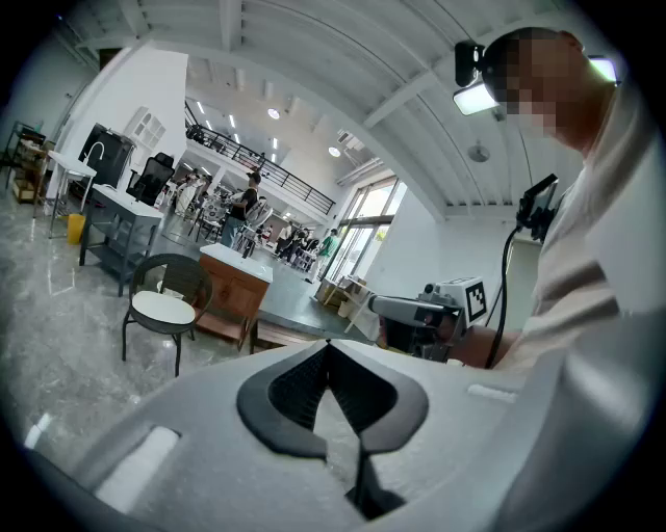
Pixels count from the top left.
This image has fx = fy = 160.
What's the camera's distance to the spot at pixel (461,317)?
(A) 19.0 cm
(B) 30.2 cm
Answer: (A)
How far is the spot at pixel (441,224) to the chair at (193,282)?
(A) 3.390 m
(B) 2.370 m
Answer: (A)
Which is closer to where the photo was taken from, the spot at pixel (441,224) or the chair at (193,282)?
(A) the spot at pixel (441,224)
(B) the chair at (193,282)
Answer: (B)
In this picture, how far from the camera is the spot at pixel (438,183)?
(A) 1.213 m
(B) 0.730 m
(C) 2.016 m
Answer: (C)
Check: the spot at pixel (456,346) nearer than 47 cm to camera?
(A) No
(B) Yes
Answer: (B)
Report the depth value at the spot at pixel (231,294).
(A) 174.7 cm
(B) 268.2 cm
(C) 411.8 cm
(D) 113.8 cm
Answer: (D)
